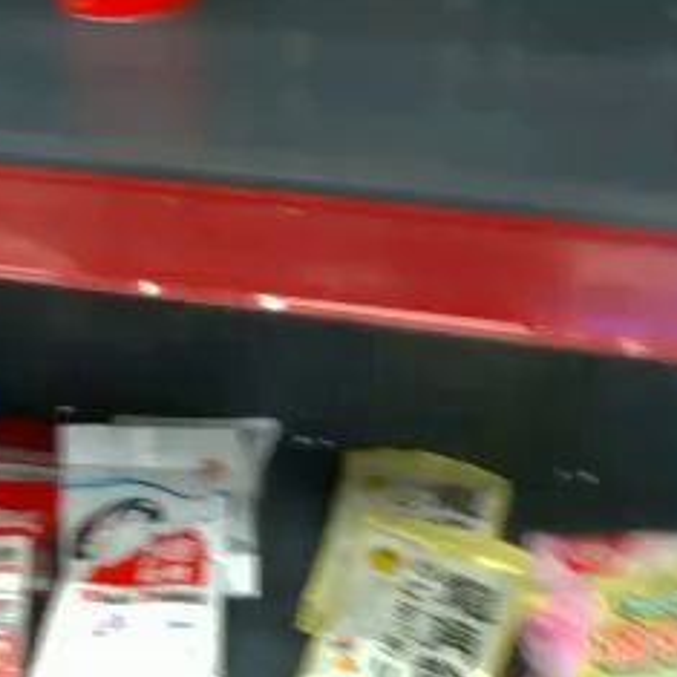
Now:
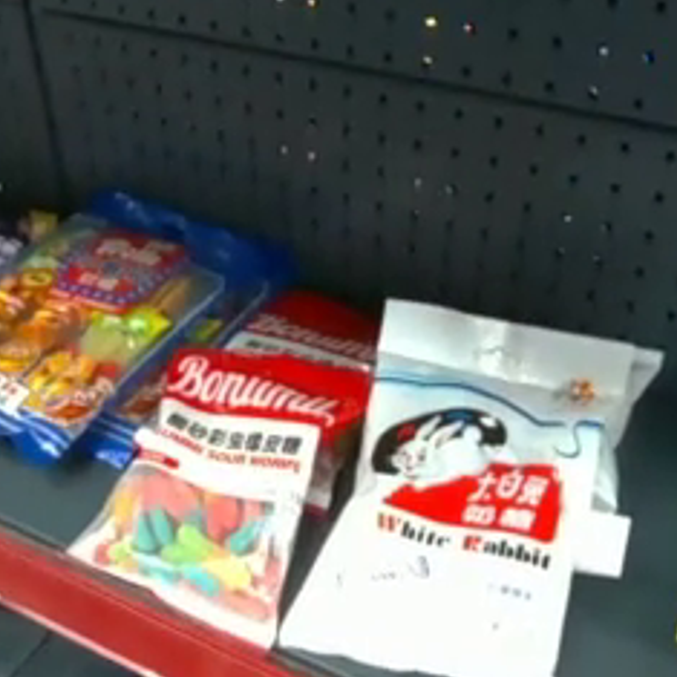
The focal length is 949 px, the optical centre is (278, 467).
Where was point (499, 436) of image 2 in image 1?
[158, 514]
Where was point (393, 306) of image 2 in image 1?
[68, 431]
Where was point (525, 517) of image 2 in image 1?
[182, 570]
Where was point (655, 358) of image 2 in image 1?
[273, 425]
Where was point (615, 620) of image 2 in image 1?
[260, 626]
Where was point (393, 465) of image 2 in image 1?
[84, 551]
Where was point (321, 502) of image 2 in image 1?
[43, 587]
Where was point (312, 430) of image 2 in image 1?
[21, 538]
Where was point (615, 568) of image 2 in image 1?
[256, 590]
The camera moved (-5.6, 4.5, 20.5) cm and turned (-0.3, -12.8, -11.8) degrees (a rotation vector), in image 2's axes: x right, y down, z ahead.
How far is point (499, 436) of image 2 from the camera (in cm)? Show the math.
Same point in image 1: (158, 514)
Lens distortion: small
Without the rotation = (158, 514) rotated by (0.3, 12.8, 11.8) degrees = (363, 505)
Disparity in x = 363 - 499 = -136 px
Pixels from centre = 363 - 278 = 85 px
Depth = (focal length * move right - pixels from centre * move ahead) / disparity = (949 * (-5.6) - 85 * 20.5) / (-136) = (-5314.4 - 1742.5) / (-136) = -7056.9 / (-136) = 51.9 cm
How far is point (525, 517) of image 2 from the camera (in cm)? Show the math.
Same point in image 1: (182, 570)
Lens distortion: small
Without the rotation = (182, 570) rotated by (0.3, 12.8, 11.8) degrees = (375, 565)
Disparity in x = 375 - 525 = -150 px
Pixels from centre = 375 - 278 = 97 px
Depth = (focal length * move right - pixels from centre * move ahead) / disparity = (949 * (-5.6) - 97 * 20.5) / (-150) = (-5314.4 - 1988.5) / (-150) = -7302.9 / (-150) = 48.7 cm
